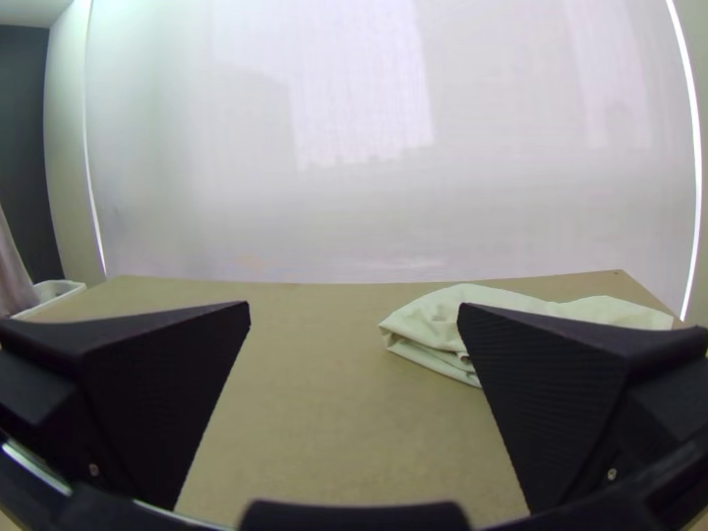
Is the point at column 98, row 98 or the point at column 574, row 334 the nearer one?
the point at column 574, row 334
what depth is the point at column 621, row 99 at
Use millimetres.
455 mm
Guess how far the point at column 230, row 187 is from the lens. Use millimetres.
770 mm
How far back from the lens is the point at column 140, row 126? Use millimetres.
812 mm
